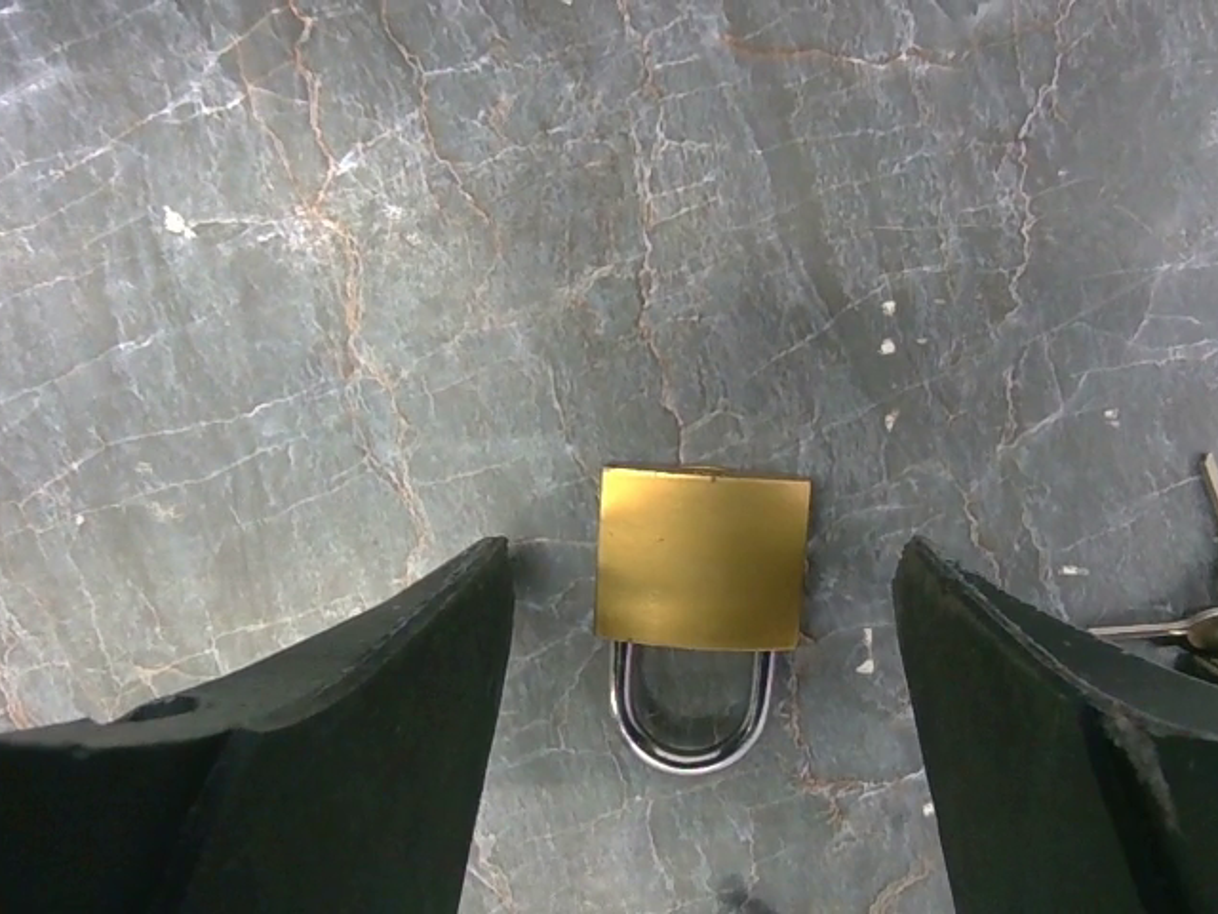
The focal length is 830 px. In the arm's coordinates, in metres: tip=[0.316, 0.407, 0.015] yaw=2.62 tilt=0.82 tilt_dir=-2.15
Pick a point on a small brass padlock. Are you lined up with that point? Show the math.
Small brass padlock: at (703, 528)
Going straight down, the gripper lands at: (704, 552)
Error right in the image ≈ -0.001 m
Error up in the image ≈ 0.005 m
Image right, in the arm's axes = (cos(yaw), sin(yaw)) = (cos(2.62), sin(2.62)) = (-0.867, 0.498)
Image up, in the arm's axes = (-sin(yaw), cos(yaw)) = (-0.498, -0.867)
Move = error right × image right + error up × image up = -0.001 × (-0.867, 0.498) + 0.005 × (-0.498, -0.867) = (-0.002, -0.005) m
New position = tip + move = (0.316, 0.407) + (-0.002, -0.005) = (0.314, 0.402) m
Distance to move = √((-0.002)² + (-0.005)²) = 0.005 m
Lined up (within 0.02 m)? 0.005 < 0.02, so yes
